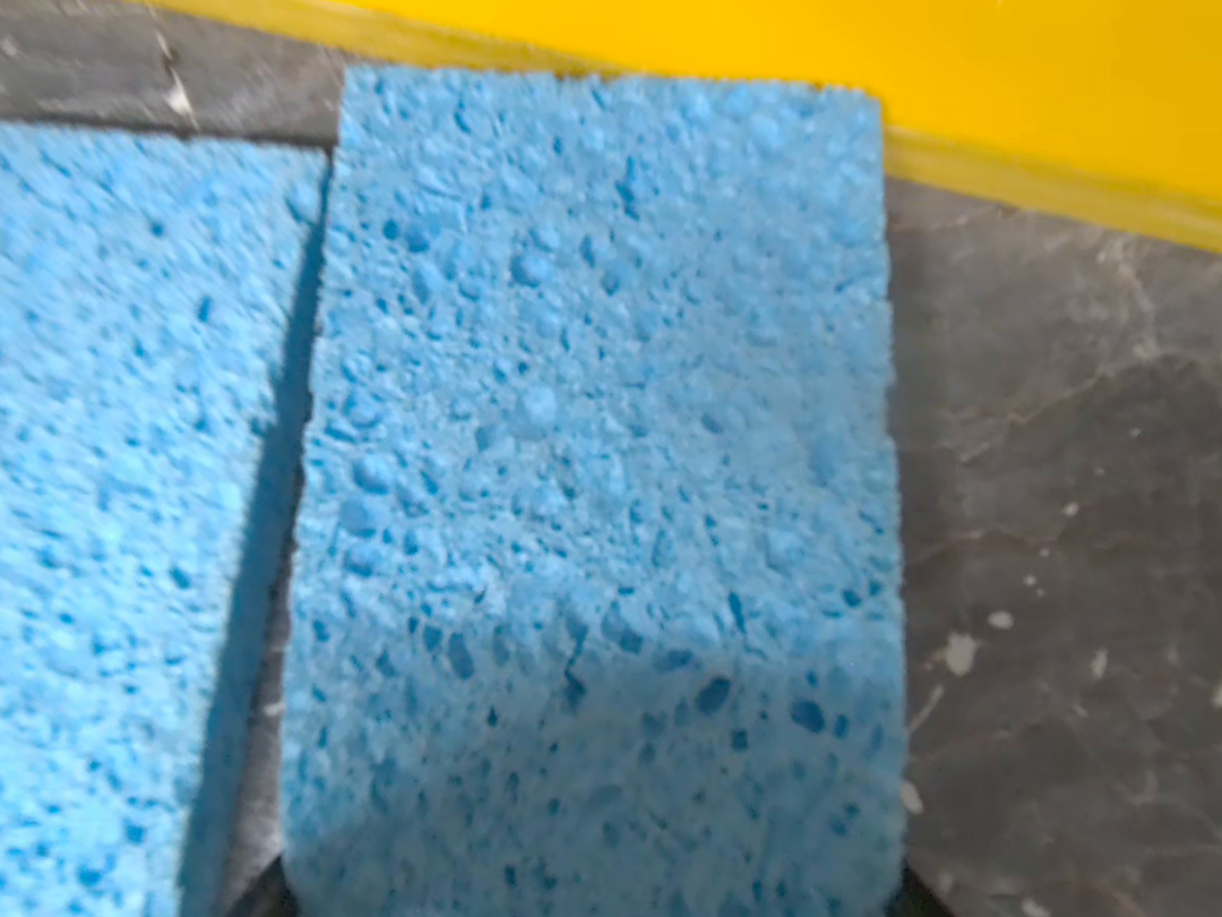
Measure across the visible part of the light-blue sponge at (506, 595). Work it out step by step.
Real size ≈ 7.1 cm
Edge pixels: (292, 589), (899, 606)
Size in the image = √((899 − 292)² + (606 − 589)²) = 607 px
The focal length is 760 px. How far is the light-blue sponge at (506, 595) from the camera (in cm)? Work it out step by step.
Depth = focal length × real size ÷ size in the image = 760 × 7.1 ÷ 607 = 8.9 cm
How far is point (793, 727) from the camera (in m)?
0.085
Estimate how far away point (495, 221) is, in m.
0.102
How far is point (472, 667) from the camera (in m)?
0.087
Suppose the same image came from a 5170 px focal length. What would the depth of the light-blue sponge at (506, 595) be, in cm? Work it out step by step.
Depth = focal length × real size ÷ size in the image = 5170 × 7.1 ÷ 607 = 60.5 cm
